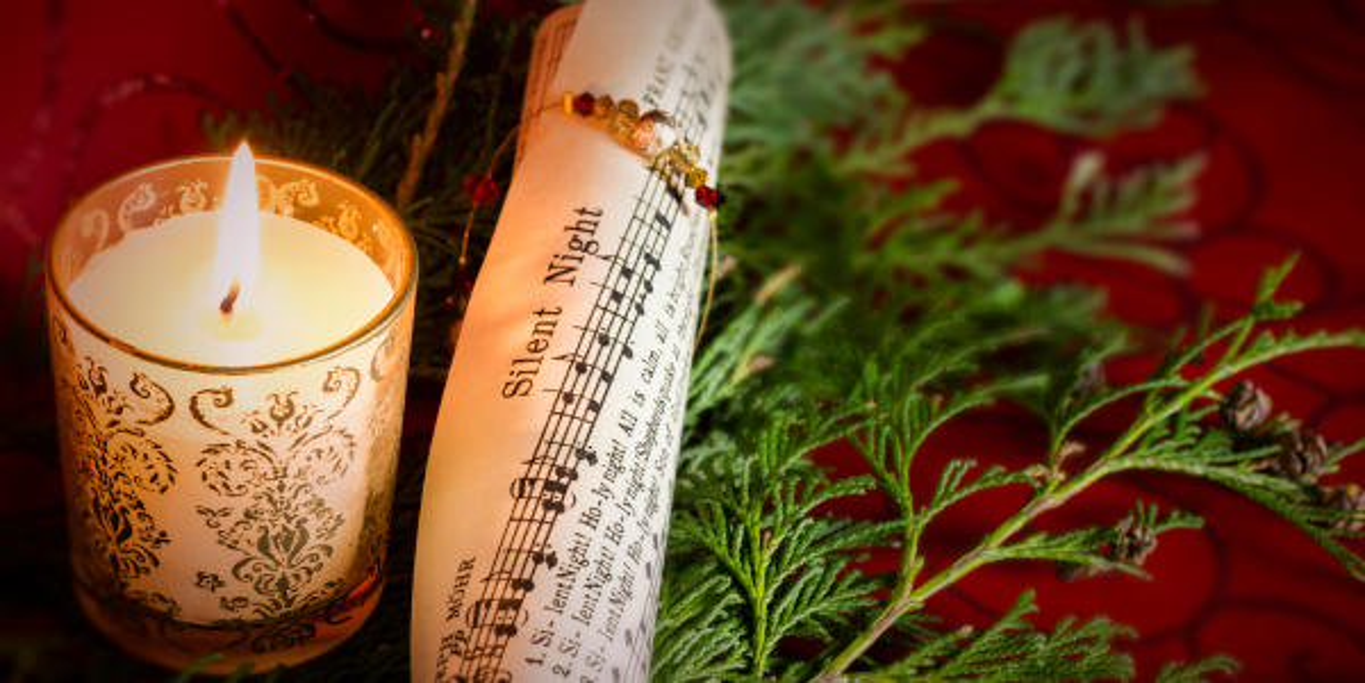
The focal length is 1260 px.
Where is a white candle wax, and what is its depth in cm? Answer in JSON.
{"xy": [187, 299], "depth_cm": 19.1}
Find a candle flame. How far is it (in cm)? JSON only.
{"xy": [237, 235], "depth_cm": 18.4}
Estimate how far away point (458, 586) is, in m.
0.19
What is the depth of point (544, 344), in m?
0.20
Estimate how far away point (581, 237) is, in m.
0.21
